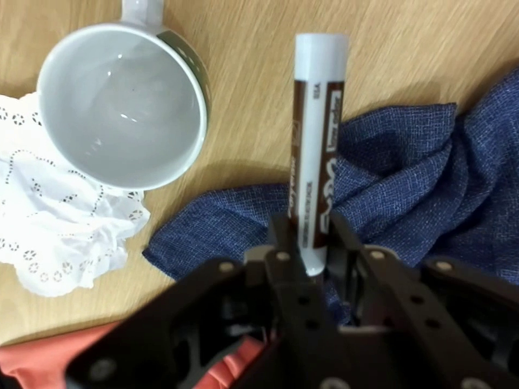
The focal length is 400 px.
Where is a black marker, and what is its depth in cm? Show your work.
Position in the image: (314, 146)
Edge pixels: (291, 153), (336, 155)
Apparent span = sqrt((336 - 291)**2 + (155 - 153)**2) = 45 px
Real span ~ 1.6 cm
Distance from the camera = focal length * real span / apparent span = 400 * 1.6 / 45 = 14.2 cm
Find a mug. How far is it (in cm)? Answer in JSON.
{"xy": [122, 108], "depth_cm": 35.9}
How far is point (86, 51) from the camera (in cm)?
29.6
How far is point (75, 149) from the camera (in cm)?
30.9
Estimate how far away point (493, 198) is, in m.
0.362
